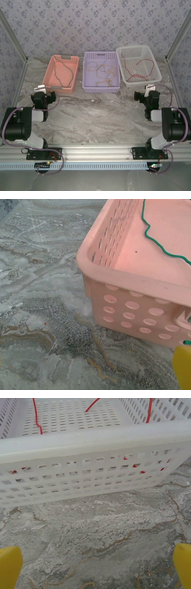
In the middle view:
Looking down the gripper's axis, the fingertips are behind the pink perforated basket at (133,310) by 0.028m.
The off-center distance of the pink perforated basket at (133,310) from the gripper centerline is 0.032m to the right.
